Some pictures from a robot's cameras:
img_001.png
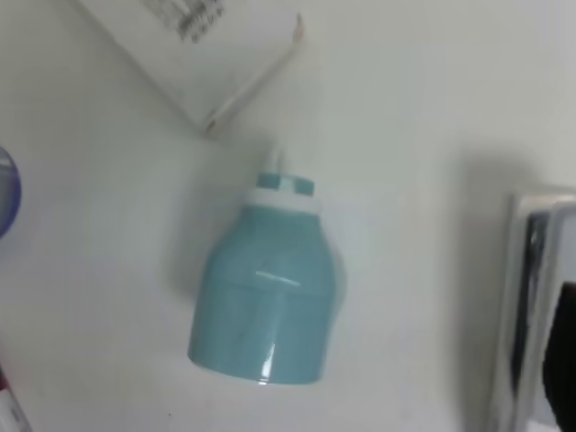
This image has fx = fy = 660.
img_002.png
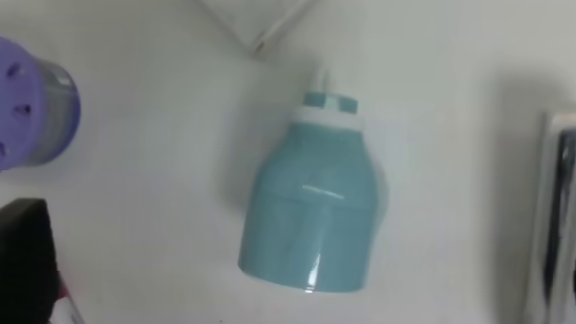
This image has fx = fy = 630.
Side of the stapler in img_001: right.
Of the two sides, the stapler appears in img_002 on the right.
